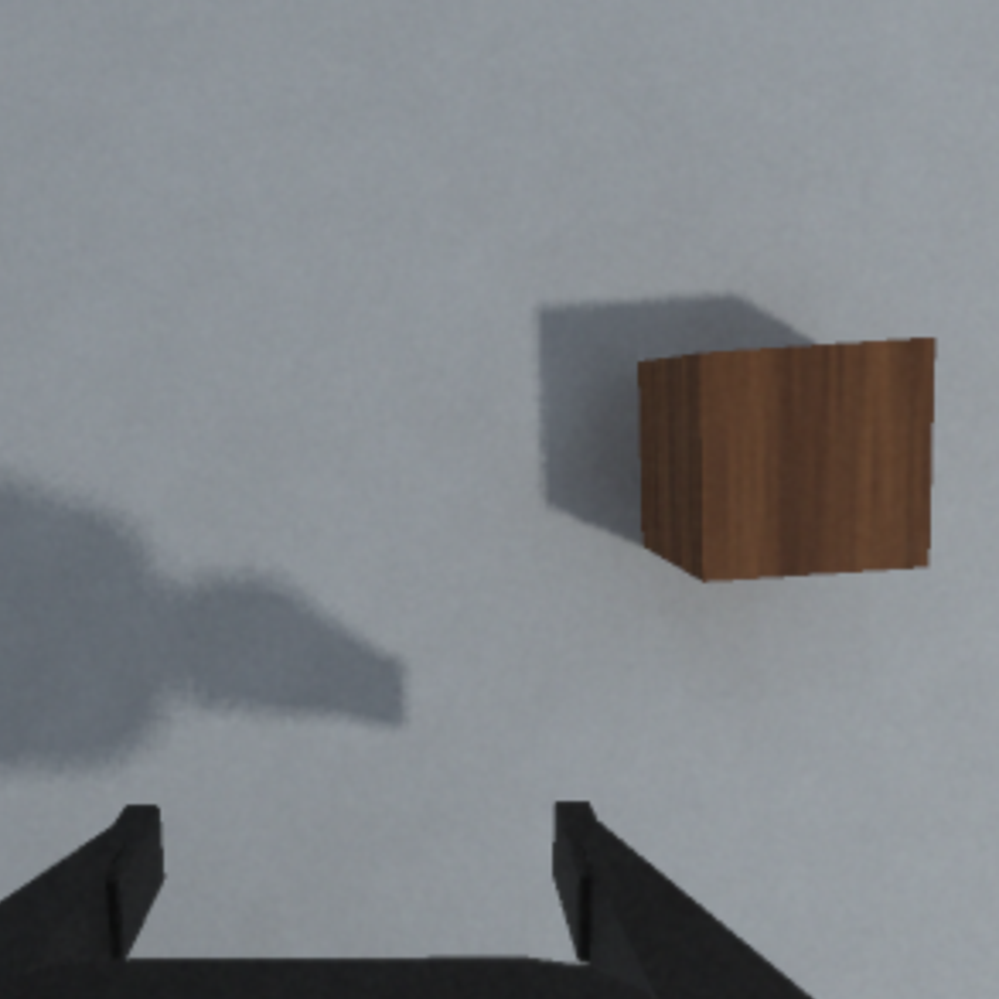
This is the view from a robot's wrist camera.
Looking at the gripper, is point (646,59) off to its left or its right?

For point (646,59), it's right.

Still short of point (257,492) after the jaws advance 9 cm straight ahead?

No.

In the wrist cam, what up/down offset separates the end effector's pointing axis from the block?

Move 6.9 cm up.

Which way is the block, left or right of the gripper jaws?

Right, judging by the image.

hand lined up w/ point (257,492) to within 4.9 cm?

No.

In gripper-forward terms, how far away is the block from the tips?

1.5 cm more.

